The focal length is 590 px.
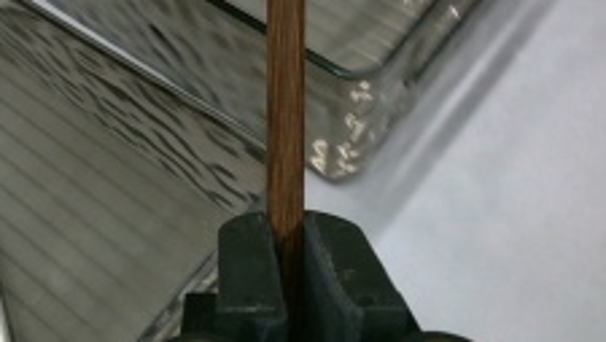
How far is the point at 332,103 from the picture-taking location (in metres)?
0.192

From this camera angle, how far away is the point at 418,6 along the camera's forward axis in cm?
28.4

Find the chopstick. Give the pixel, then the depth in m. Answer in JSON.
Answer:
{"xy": [286, 60], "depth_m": 0.090}

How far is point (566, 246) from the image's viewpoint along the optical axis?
0.234 metres

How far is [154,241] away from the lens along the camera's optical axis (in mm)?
231

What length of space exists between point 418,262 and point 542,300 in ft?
0.153

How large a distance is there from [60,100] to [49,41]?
0.190 feet

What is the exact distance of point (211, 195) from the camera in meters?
0.232

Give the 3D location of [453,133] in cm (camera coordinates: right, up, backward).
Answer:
(6.2, 1.5, -25.6)

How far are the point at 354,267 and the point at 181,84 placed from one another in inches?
7.67

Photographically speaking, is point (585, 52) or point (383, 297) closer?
point (383, 297)

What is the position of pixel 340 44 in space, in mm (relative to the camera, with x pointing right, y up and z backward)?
(16, 57, -274)

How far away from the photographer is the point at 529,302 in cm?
22.4

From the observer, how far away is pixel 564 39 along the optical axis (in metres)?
0.277

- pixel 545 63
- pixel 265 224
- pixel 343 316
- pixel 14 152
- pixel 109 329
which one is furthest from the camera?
pixel 545 63

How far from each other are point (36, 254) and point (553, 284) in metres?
0.203

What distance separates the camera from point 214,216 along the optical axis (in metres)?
0.236
